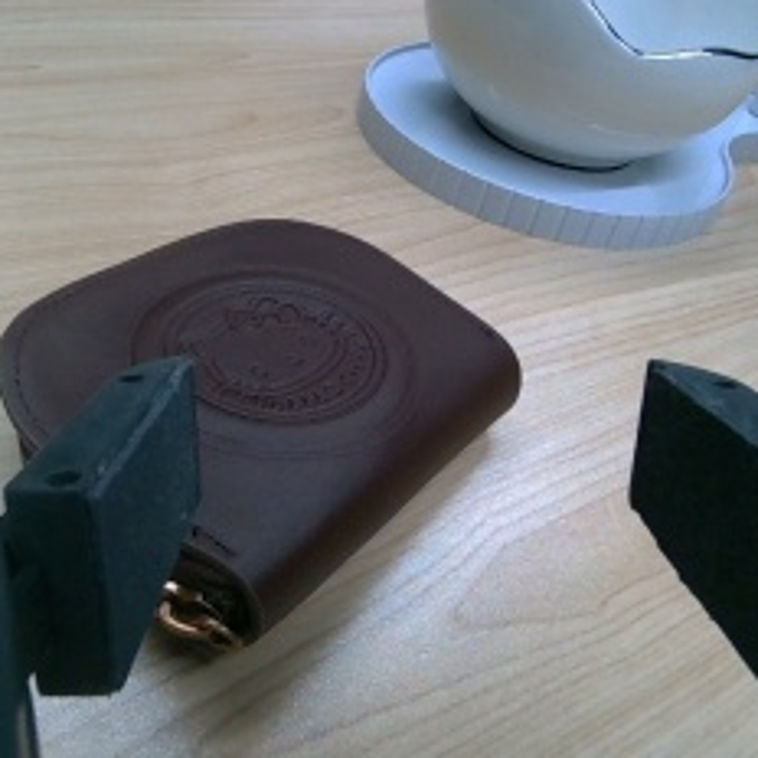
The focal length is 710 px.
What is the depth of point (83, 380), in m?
0.141
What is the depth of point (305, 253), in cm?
18.9
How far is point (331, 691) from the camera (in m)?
0.136
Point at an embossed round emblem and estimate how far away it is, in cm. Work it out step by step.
Location: (285, 347)
Opposite edges: (168, 351), (383, 351)
Size in the image = 383 − 168 = 215 px
Actual size ≈ 4.8 cm
Distance = focal length × actual size ÷ size in the image = 710 × 4.8 ÷ 215 = 15.9 cm
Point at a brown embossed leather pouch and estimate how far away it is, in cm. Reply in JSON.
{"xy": [357, 374], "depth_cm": 15.7}
